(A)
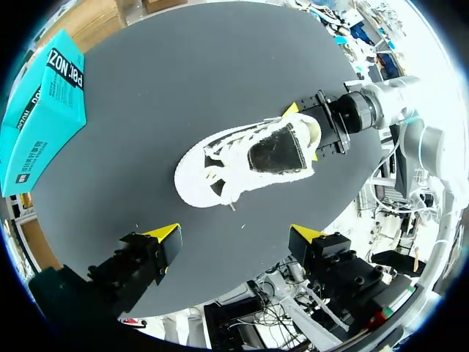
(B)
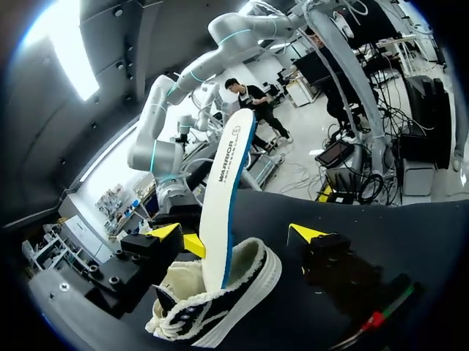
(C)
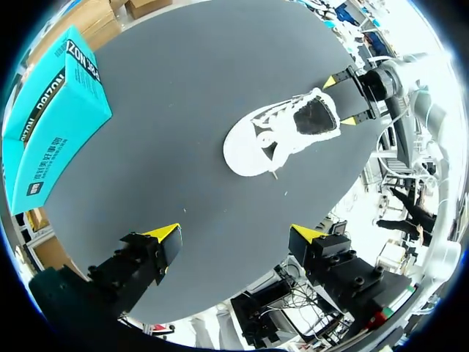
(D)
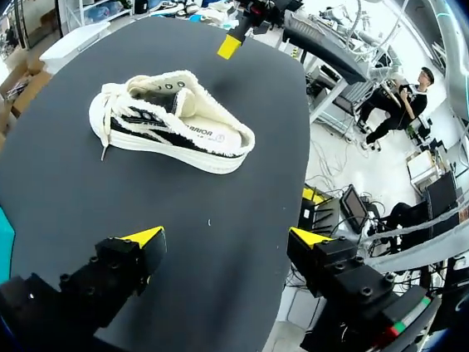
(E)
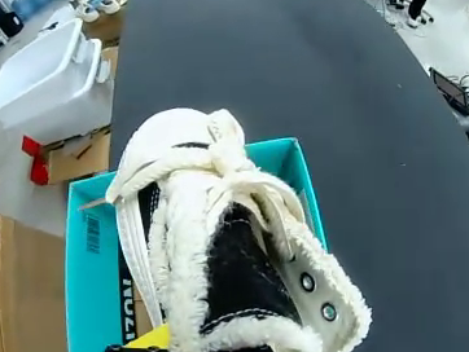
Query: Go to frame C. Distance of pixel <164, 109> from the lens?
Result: approximately 0.239 m
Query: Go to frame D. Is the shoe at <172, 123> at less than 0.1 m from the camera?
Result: no
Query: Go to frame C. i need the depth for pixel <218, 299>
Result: approximately 0.272 m
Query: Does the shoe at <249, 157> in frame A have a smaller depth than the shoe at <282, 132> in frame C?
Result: yes
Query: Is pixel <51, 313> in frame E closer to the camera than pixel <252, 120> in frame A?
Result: no
